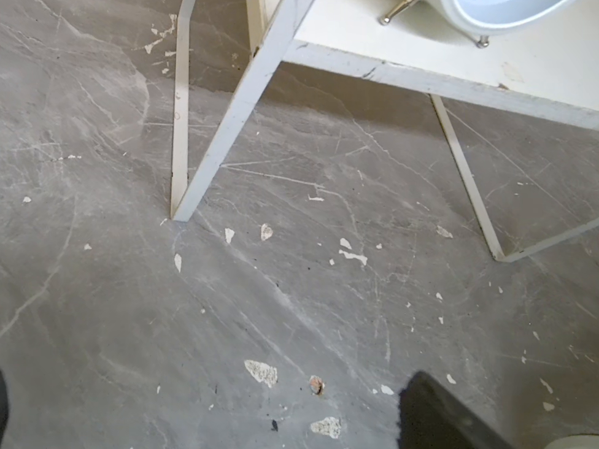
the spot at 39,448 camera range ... 19.6 centimeters
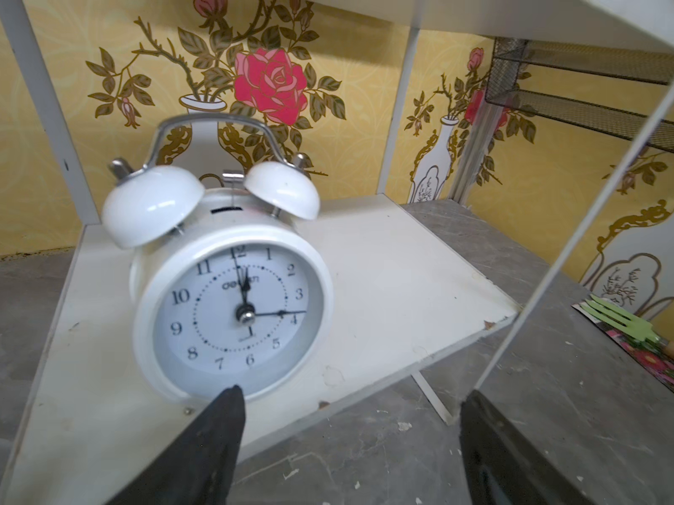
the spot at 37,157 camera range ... 39.5 centimeters
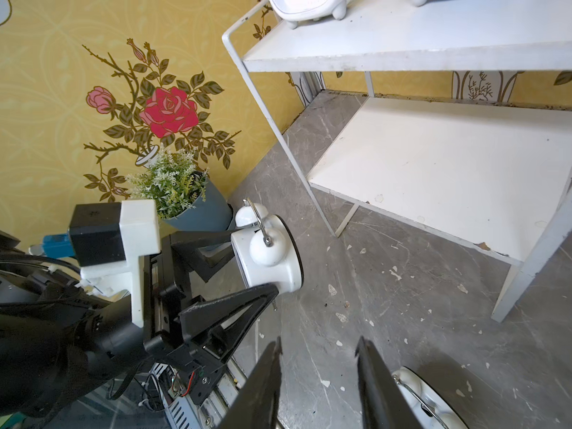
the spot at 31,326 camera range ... 16.2 centimeters
